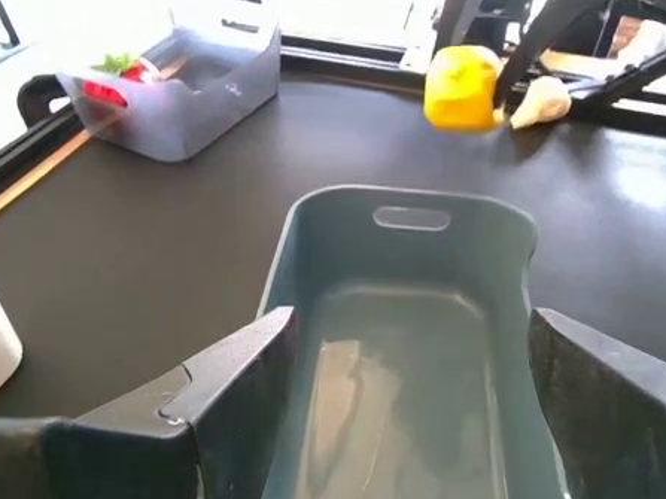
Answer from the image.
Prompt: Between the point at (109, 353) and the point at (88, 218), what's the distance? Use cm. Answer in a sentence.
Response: The estimated distance from the point at (88, 218) to the point at (109, 353) is 13.7 centimeters.

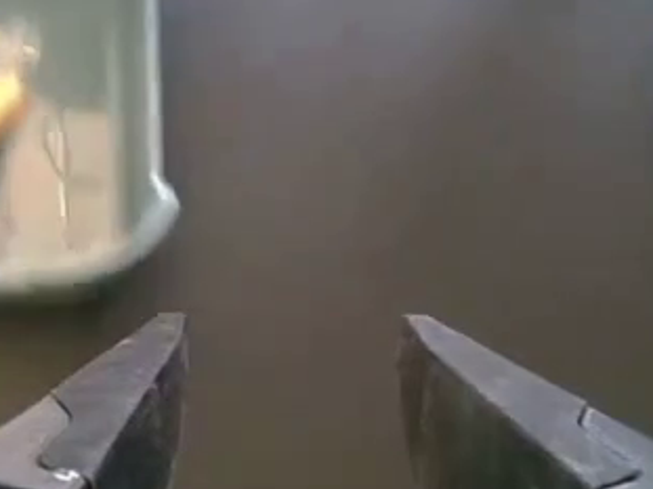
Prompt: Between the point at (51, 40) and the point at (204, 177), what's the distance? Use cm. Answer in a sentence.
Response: The estimated distance from the point at (204, 177) to the point at (51, 40) is 9.6 centimeters.

